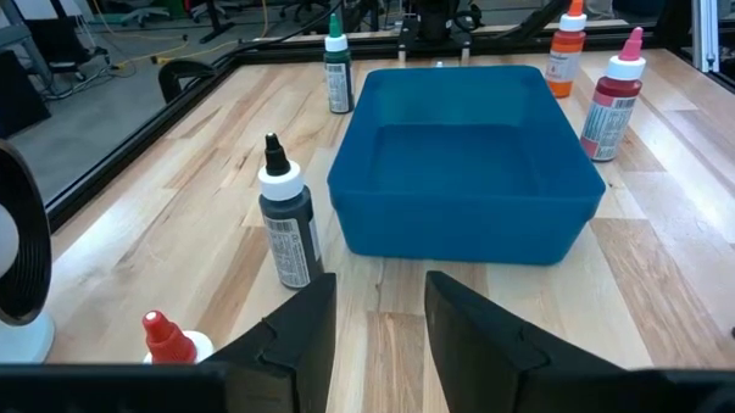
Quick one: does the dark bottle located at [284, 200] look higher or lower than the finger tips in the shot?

higher

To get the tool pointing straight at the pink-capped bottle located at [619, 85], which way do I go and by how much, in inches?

right: 9.1; up: 2.0

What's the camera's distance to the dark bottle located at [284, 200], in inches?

9.9

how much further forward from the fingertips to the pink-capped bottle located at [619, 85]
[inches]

10.7

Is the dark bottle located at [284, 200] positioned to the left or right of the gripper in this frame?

left

